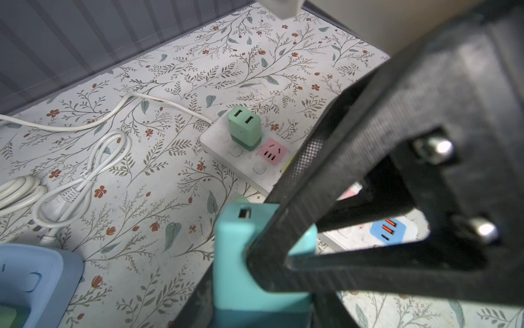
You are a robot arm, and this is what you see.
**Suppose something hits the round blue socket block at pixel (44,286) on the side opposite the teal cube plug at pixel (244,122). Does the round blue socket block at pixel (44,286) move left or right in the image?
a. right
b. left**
a. right

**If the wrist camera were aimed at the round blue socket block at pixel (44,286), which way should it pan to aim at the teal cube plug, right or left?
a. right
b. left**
a. right

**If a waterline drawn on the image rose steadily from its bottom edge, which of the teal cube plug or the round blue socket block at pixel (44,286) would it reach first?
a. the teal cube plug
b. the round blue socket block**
b. the round blue socket block

